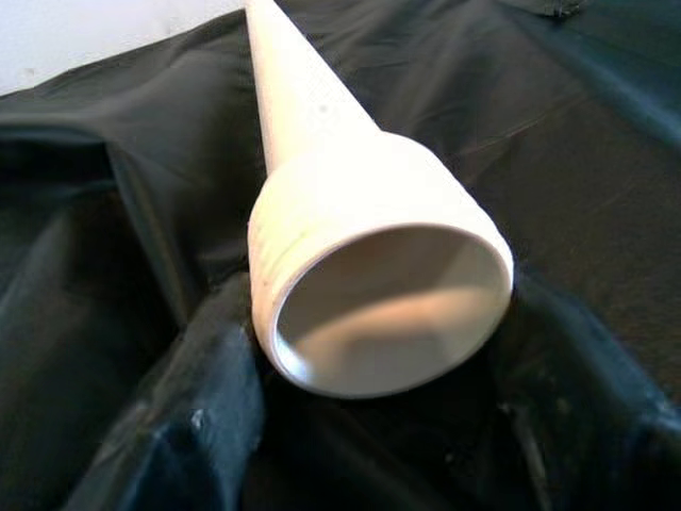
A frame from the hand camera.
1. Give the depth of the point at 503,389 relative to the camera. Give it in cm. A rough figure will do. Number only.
8
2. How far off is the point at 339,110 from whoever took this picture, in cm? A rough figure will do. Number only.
11
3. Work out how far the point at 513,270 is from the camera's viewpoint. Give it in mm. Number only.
77
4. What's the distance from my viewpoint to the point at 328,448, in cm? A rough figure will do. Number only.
8
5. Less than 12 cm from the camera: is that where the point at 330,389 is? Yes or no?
Yes.
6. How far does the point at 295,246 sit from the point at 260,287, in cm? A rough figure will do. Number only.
1
